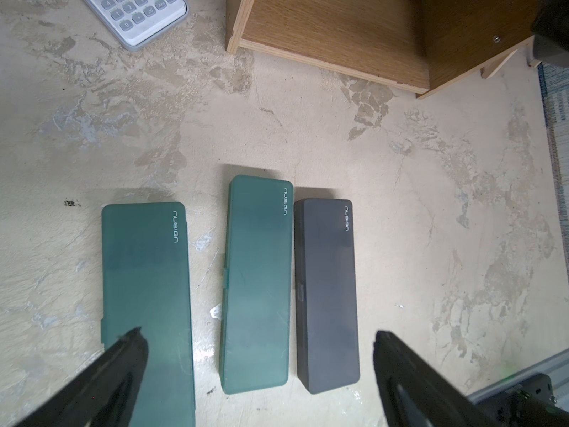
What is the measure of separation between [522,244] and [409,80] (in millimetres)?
376

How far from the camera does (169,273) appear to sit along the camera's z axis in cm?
20.2

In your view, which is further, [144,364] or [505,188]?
[505,188]

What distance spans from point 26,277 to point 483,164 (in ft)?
2.107

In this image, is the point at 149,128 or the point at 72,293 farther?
the point at 149,128

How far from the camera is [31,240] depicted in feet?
0.594

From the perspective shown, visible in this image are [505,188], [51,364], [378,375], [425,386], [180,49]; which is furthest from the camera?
[505,188]

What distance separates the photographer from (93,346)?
0.196 m

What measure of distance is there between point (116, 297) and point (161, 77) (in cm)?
20.2

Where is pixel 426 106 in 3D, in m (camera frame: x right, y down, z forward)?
(0.228, -0.163, 0.406)

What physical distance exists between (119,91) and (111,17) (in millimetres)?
60

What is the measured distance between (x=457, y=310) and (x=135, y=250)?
45.7cm

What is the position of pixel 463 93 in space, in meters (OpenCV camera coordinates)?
(0.315, -0.200, 0.450)

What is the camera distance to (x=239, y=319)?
0.229 meters

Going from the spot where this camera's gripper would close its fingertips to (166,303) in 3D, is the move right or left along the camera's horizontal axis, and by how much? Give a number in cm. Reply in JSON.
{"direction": "left", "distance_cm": 9.4}

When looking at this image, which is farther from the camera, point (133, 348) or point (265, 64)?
point (265, 64)

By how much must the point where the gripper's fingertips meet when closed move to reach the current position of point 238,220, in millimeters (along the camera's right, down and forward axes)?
(-38, -42, 138)

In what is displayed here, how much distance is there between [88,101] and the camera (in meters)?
0.204

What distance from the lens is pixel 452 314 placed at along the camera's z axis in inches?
15.53

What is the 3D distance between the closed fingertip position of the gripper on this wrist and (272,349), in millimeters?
165

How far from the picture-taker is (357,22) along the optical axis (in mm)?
323

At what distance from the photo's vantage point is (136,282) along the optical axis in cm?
19.0

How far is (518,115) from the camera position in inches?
20.63

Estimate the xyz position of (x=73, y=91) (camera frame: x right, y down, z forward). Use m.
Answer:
(-0.194, -0.105, 0.199)

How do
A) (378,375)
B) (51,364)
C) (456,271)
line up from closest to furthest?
1. (378,375)
2. (51,364)
3. (456,271)

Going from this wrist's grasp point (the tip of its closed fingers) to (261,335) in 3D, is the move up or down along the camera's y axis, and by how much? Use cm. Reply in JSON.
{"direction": "down", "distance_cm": 6.4}

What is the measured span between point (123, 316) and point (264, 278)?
124 millimetres
